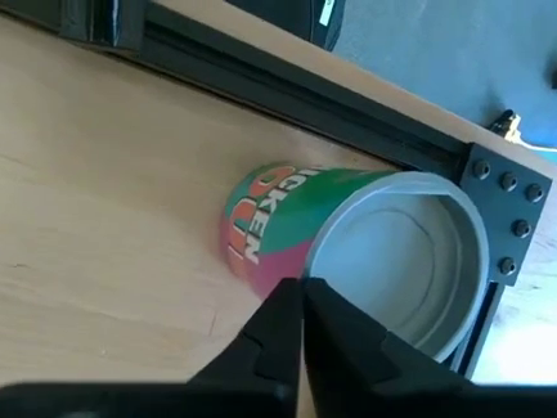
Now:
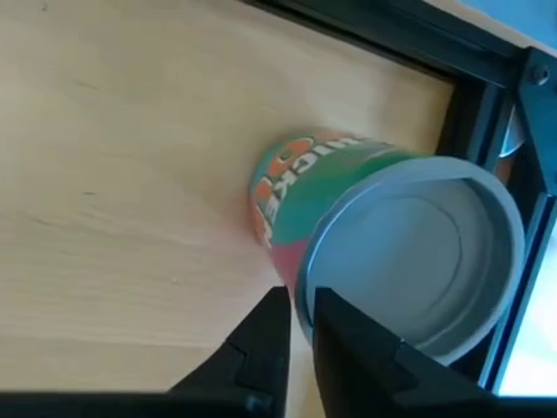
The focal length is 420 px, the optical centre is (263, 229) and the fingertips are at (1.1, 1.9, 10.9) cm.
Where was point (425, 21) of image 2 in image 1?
[367, 114]
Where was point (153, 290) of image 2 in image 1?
[80, 361]
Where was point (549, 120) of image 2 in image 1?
[492, 211]
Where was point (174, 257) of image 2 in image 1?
[105, 329]
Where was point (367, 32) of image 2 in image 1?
[309, 123]
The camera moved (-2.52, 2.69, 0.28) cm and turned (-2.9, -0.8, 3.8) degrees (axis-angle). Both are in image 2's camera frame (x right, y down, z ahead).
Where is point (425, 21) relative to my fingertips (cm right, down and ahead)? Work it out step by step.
In image 1: (367, 114)
Lens distortion: small
Without the rotation = (367, 114) rotated by (2.9, 0.8, -3.8) degrees = (366, 83)
Parallax in y = 83 − 21 = 62 px
Pixels from centre = 83 − 229 = -146 px
Depth = (focal length × move down − pixels from centre × move ahead) / parallax = (420 × 2.69 − (-146) × 0.28) / 62 = (1129.8 − (-40.88)) / 62 = 1170.68 / 62 = 18.9 cm
Right of the camera = (x − centre x) × depth / focal length = (425 − 263) × 18.9 / 420 = 7.3 cm
Down from the camera = (y − centre y) × depth / focal length = (21 − 229) × 18.9 / 420 = -9.4 cm
From the fingertips = (right, down, depth) − fingertips = (7.3, -9.4, 18.9) − (1.1, 1.9, 10.9) = (6.2, -11.3, 8.0) cm
Between the fingers? no
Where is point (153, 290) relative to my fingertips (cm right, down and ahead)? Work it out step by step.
In image 1: (80, 361)
Lens distortion: small
Without the rotation = (80, 361) rotated by (2.9, 0.8, -3.8) degrees = (98, 349)
Parallax in y = 349 − 290 = 59 px
Pixels from centre = 349 − 229 = 120 px
Depth = (focal length × move down − pixels from centre × move ahead) / parallax = (420 × 2.69 − 120 × 0.28) / 59 = (1129.8 − 33.6) / 59 = 1096.2 / 59 = 18.6 cm
Right of the camera = (x − centre x) × depth / focal length = (153 − 263) × 18.6 / 420 = -4.9 cm
Down from the camera = (y − centre y) × depth / focal length = (290 − 229) × 18.6 / 420 = 2.7 cm
From the fingertips = (right, down, depth) − fingertips = (-4.9, 2.7, 18.6) − (1.1, 1.9, 10.9) = (-6.0, 0.8, 7.7) cm
Between the fingers? no
